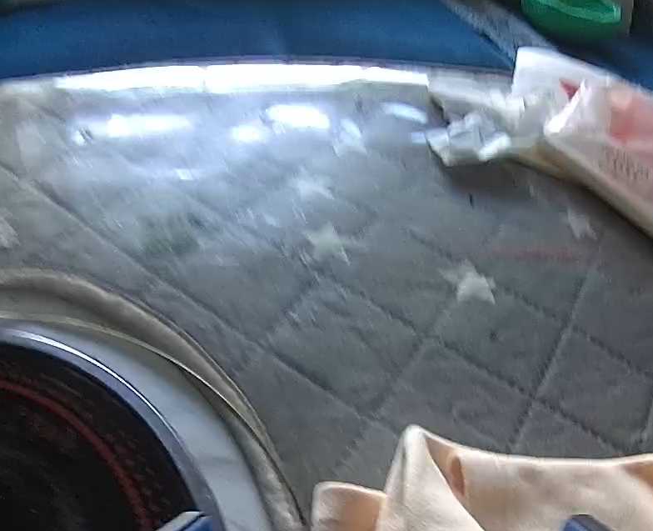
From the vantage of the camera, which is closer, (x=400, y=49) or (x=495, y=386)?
(x=495, y=386)

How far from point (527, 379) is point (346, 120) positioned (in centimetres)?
20.9

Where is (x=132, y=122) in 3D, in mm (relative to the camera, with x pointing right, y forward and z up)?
(-121, 368, 92)

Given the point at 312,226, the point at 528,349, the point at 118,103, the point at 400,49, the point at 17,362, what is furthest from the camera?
the point at 400,49

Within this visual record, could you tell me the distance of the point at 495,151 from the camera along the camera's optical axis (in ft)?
1.247

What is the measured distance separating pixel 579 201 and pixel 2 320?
33.6 cm

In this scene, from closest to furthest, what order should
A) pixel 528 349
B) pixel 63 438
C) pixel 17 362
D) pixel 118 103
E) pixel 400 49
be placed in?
pixel 63 438 → pixel 17 362 → pixel 528 349 → pixel 118 103 → pixel 400 49

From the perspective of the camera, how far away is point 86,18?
1.235 m

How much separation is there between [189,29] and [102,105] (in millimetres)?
946

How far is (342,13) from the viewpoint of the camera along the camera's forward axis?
1.365 m

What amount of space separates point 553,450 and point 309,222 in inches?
6.43

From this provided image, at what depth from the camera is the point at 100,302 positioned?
26.6 centimetres

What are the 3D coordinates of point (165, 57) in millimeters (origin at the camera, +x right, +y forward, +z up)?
(-312, 1124, 405)

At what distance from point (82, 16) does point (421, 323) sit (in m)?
1.279

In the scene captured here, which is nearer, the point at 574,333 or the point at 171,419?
the point at 171,419

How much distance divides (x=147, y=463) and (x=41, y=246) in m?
0.132

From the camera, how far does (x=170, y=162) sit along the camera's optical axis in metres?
0.342

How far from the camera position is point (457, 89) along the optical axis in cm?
43.3

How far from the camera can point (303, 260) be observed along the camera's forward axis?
11.73 inches

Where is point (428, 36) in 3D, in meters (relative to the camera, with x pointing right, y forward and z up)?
(0.218, 1.336, 0.529)

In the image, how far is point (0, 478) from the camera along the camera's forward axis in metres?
0.203

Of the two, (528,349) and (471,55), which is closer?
(528,349)

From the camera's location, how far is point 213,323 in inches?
10.42
